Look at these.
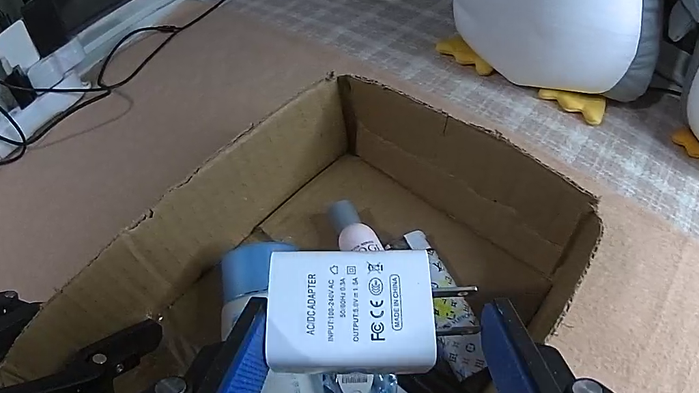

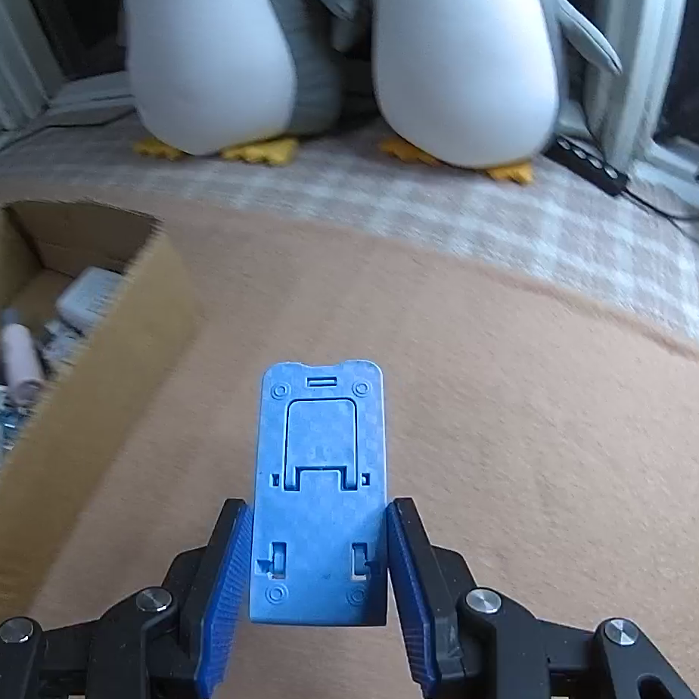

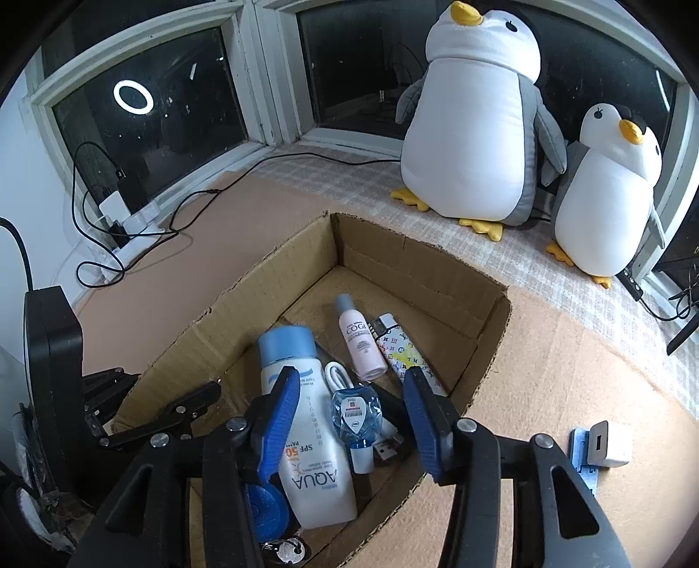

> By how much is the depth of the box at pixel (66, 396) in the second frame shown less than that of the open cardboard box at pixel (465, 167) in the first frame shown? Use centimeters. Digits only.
5.7
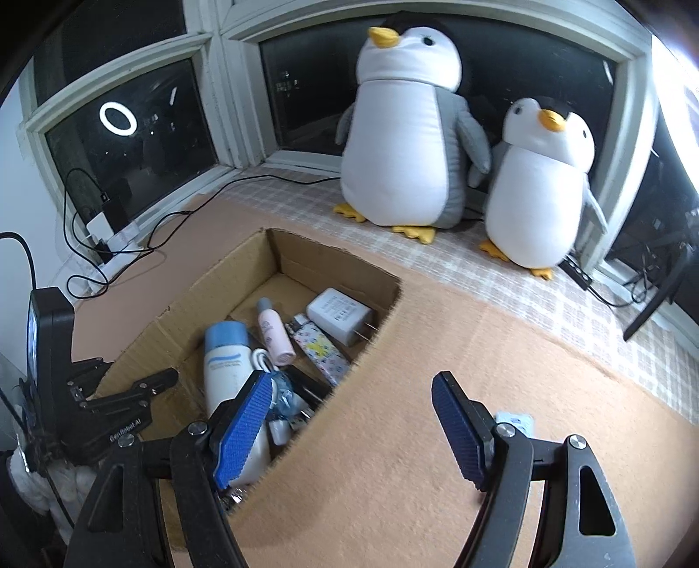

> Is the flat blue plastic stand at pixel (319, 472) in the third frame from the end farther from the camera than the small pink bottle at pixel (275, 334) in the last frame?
no
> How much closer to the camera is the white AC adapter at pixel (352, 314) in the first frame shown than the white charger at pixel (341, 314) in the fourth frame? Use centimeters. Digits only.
12.0
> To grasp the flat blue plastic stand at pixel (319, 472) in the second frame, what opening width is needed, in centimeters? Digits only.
3.6
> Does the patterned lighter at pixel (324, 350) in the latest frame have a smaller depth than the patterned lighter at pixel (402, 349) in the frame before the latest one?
no
